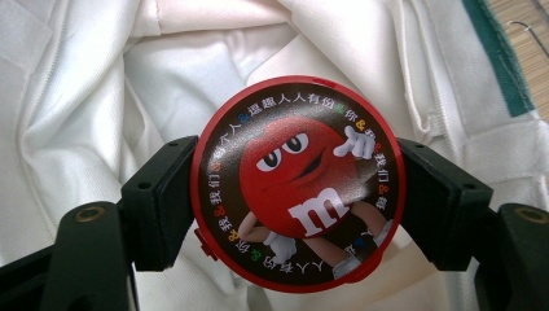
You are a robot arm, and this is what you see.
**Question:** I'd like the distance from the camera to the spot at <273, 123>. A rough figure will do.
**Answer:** 3 in

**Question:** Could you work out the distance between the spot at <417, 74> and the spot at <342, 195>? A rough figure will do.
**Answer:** 4 in

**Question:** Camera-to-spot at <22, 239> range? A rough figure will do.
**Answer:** 5 in

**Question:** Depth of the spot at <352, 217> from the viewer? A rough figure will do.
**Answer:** 3 in

